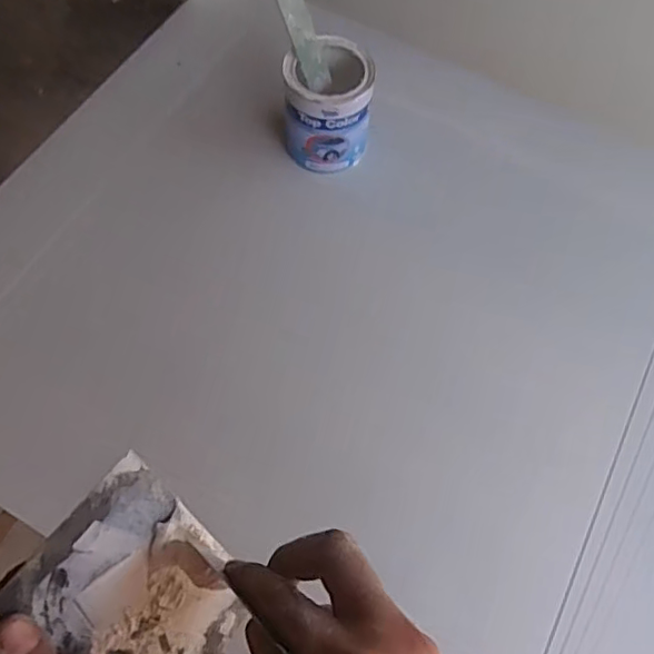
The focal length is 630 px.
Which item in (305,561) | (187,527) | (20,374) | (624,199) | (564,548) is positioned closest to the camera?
(305,561)

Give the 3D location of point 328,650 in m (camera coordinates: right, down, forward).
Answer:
(0.001, 0.116, 0.226)

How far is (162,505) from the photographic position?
11.86 inches

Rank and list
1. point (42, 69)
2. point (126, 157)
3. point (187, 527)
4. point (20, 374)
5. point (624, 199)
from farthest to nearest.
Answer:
point (42, 69), point (624, 199), point (126, 157), point (20, 374), point (187, 527)

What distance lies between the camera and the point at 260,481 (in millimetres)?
780

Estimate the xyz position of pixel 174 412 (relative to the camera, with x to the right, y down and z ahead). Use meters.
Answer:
(-0.197, 0.109, 0.806)

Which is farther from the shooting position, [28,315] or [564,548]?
[28,315]

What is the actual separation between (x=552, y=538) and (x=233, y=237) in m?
0.55

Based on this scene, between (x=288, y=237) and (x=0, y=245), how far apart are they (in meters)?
0.36

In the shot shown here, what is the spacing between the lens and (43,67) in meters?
2.06

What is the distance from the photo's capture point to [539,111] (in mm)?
1397

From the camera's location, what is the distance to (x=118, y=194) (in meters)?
0.83

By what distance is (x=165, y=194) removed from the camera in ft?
2.78

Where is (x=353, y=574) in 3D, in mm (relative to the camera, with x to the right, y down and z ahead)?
(11, 100, 253)

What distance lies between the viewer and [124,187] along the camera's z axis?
2.723 ft

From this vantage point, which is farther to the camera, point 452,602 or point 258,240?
point 258,240

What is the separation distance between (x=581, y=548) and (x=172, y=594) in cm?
49.2

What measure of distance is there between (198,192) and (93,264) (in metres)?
0.17

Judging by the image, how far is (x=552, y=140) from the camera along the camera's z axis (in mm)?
1456

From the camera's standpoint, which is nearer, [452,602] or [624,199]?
[452,602]

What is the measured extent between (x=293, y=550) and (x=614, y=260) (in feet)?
5.29

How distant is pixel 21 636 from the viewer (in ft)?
0.83
